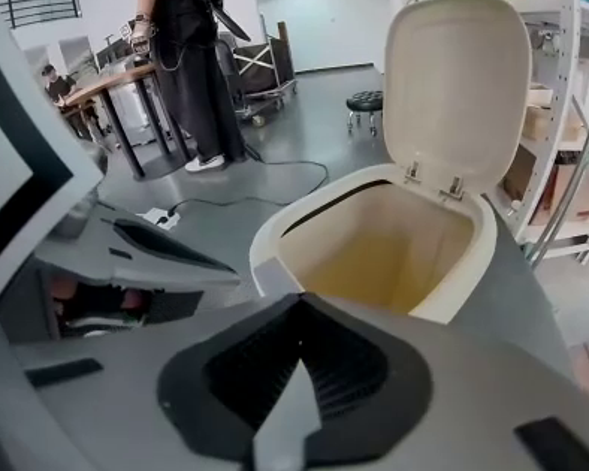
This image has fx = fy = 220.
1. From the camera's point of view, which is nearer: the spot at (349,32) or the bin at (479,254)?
The bin at (479,254).
